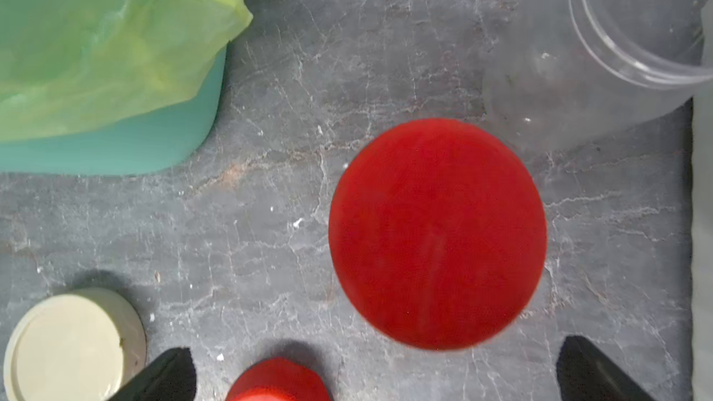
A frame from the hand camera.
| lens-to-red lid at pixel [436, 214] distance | 4 in |
